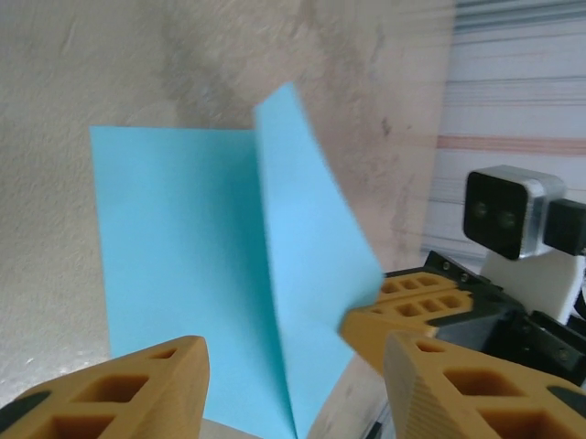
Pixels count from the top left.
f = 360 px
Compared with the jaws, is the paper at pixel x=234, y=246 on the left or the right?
left
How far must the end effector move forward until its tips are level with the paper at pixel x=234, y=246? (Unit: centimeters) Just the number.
8.4
